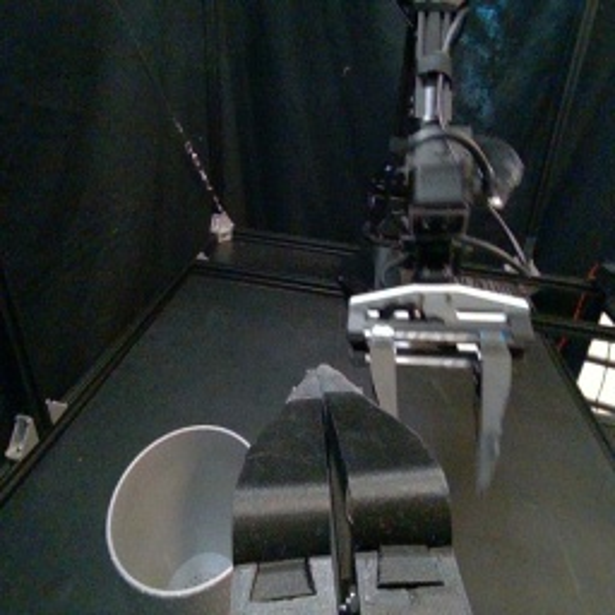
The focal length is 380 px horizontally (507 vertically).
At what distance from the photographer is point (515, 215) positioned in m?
0.955

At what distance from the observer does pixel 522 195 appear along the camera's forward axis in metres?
0.939
